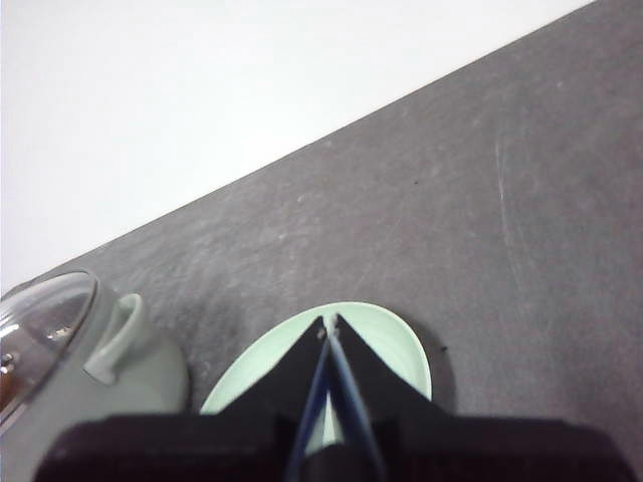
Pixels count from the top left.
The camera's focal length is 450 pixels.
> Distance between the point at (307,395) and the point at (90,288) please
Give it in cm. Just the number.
38.5
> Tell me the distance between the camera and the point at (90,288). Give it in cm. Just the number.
40.8
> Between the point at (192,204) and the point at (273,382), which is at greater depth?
point at (192,204)
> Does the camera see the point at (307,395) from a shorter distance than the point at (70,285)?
yep
